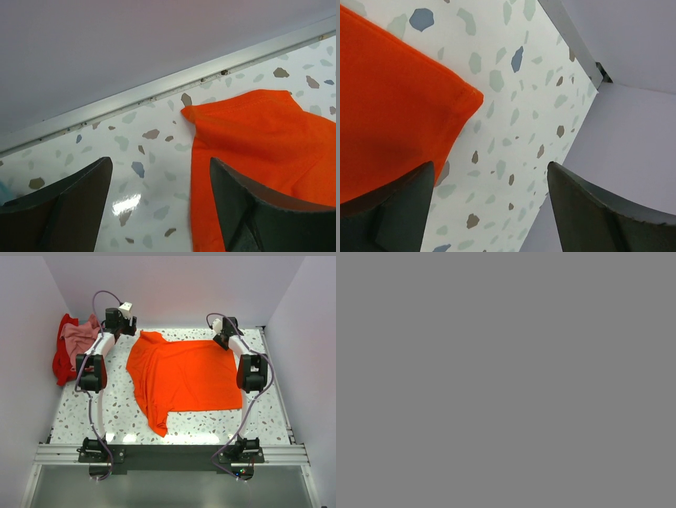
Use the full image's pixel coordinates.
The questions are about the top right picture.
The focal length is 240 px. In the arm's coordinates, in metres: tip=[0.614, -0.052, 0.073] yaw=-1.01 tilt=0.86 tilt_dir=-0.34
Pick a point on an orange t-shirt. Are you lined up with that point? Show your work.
Orange t-shirt: pixel (367, 108)
Spot straight below the gripper: (450, 143)
Error right in the picture ≈ -0.052 m
Error up in the picture ≈ 0.037 m
Picture right, in the arm's axes = (cos(yaw), sin(yaw)) = (cos(-1.01), sin(-1.01)) = (0.532, -0.847)
Picture up, in the arm's axes = (-sin(yaw), cos(yaw)) = (0.847, 0.532)
Move = error right × picture right + error up × picture up = -0.052 × (0.532, -0.847) + 0.037 × (0.847, 0.532) = (0.004, 0.064) m
Goal = tip + move = (0.614, -0.052) + (0.004, 0.064) = (0.618, 0.012) m
Length of the move = √(0.004² + 0.064²) = 0.064 m
Lined up (within 0.02 m)? 0.064 ≥ 0.02, so no
